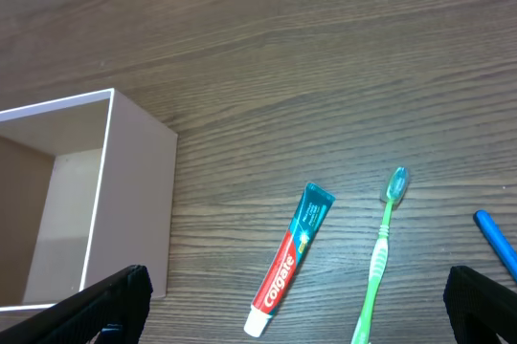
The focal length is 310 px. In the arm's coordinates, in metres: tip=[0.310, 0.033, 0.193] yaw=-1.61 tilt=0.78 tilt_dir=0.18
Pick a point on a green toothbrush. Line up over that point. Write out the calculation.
Green toothbrush: pixel (393, 192)
Spot straight below the gripper: (340, 279)
Error right in the image ≈ 0.051 m
Error up in the image ≈ 0.075 m
Image right, in the arm's axes = (cos(yaw), sin(yaw)) = (cos(-1.61), sin(-1.61)) = (-0.039, -0.999)
Image up, in the arm's axes = (-sin(yaw), cos(yaw)) = (0.999, -0.039)
Move = error right · image right + error up · image up = 0.051 · (-0.039, -0.999) + 0.075 · (0.999, -0.039) = (0.073, -0.054) m
Goal = tip + move = (0.310, 0.033) + (0.073, -0.054) = (0.383, -0.021) m
Distance to move = √(0.073² + (-0.054)²) = 0.091 m
Lined up before the move (within 0.02 m)? 0.091 ≥ 0.02, so no
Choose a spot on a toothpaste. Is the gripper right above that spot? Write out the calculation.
Toothpaste: pixel (316, 200)
Spot straight below the gripper: (340, 279)
Error right in the image ≈ -0.019 m
Error up in the image ≈ 0.072 m
Image right, in the arm's axes = (cos(yaw), sin(yaw)) = (cos(-1.61), sin(-1.61)) = (-0.039, -0.999)
Image up, in the arm's axes = (-sin(yaw), cos(yaw)) = (0.999, -0.039)
Move = error right · image right + error up · image up = -0.019 · (-0.039, -0.999) + 0.072 · (0.999, -0.039) = (0.073, 0.016) m
Goal = tip + move = (0.310, 0.033) + (0.073, 0.016) = (0.383, 0.049) m
Distance to move = √(0.073² + 0.016²) = 0.075 m
Lined up (within 0.02 m)? 0.075 ≥ 0.02, so no
